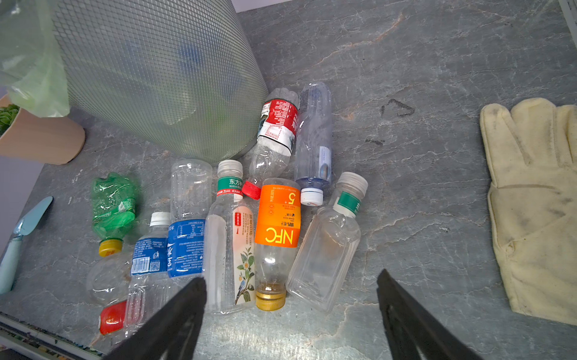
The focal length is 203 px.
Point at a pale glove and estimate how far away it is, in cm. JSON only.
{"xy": [531, 203], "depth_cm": 23.1}
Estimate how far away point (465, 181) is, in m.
0.272
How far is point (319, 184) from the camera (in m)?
0.287
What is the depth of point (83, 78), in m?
0.175
